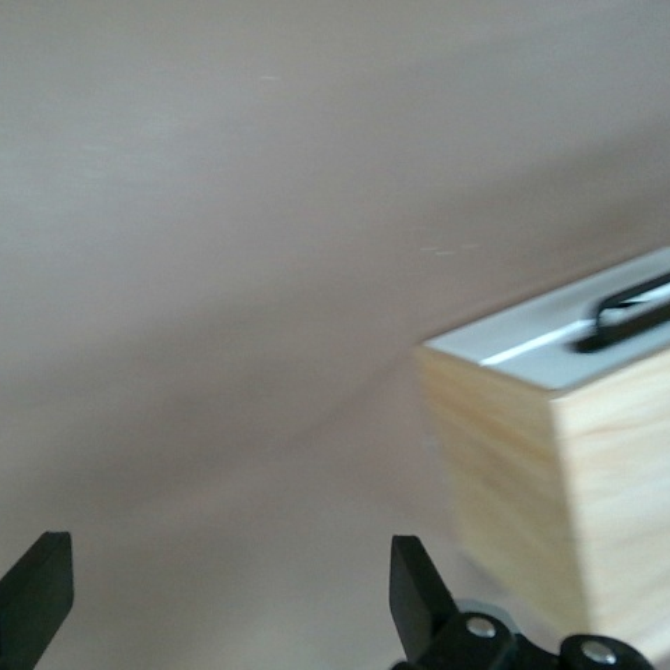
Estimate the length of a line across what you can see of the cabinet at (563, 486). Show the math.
Real span ≈ 32.9 cm
Edges: (563, 288), (563, 633)
Span in the image = 633 - 288 = 345 px
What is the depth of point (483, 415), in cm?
47.6
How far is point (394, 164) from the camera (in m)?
0.53
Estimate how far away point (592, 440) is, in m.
0.40
